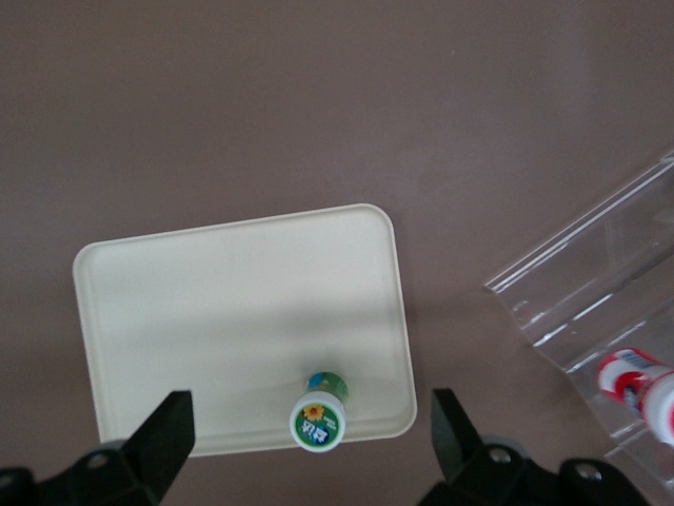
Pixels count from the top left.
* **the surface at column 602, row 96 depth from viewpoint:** 445 millimetres
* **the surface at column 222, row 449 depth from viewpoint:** 493 millimetres
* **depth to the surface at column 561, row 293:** 456 millimetres
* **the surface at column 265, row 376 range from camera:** 486 millimetres
